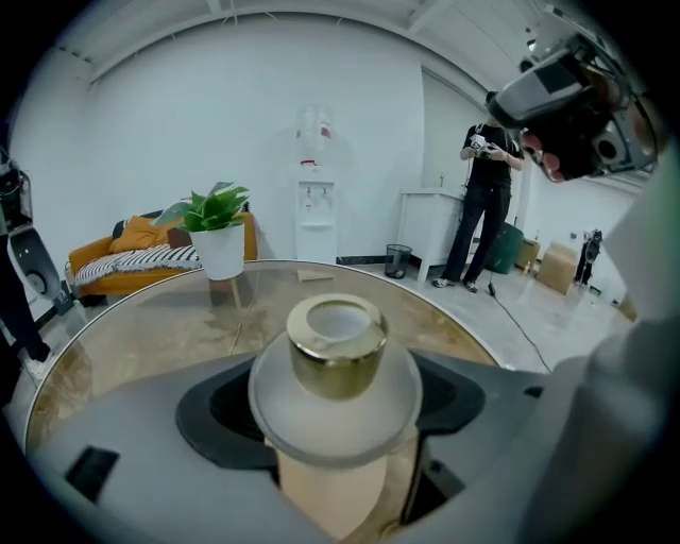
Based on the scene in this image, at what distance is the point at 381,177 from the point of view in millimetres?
1421

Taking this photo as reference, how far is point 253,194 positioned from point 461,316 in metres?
1.902

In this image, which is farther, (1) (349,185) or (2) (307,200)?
(1) (349,185)

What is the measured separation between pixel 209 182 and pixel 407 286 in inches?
77.52

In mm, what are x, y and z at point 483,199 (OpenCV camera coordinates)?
(1172, -599, 984)

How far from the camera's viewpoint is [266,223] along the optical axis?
4.397 ft

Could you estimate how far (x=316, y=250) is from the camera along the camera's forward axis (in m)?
1.216

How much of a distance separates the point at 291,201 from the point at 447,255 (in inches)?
61.49

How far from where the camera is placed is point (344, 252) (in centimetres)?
164.1

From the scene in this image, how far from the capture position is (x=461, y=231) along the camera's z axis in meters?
1.188

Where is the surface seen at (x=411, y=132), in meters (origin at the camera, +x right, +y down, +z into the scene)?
(0.746, -1.471, 1.282)

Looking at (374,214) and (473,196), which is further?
(374,214)

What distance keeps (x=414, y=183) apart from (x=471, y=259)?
110.2 centimetres

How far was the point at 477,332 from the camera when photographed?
80.5 cm

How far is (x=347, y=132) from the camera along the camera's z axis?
117.8 cm

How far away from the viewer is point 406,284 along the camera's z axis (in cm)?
137.9
